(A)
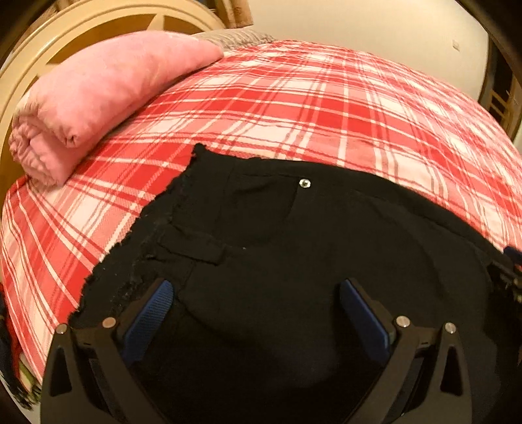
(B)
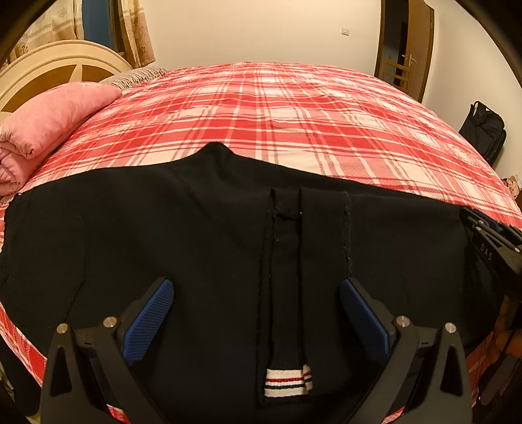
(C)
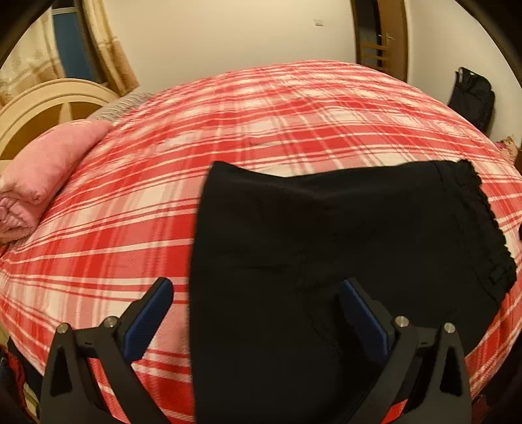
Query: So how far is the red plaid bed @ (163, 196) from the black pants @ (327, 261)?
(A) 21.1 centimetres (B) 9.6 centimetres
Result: A
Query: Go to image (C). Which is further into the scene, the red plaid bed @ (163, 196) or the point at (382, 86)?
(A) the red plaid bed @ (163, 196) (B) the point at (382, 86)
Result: B
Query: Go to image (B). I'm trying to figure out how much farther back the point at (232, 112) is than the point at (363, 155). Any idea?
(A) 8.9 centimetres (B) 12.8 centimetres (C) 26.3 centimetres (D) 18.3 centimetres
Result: A
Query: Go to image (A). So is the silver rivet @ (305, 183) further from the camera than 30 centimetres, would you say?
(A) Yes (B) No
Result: B
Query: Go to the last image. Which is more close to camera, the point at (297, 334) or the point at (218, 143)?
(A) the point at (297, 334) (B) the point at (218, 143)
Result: A
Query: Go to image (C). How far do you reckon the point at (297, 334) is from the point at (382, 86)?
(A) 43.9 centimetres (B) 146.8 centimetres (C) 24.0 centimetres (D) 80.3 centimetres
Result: D
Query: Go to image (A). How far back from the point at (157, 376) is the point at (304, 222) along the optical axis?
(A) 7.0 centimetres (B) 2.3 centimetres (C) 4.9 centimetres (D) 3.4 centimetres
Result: C
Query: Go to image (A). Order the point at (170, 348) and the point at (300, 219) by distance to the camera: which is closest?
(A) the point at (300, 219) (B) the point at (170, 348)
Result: B
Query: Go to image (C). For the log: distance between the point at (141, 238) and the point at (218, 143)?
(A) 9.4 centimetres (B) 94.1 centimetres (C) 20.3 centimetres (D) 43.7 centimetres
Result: C
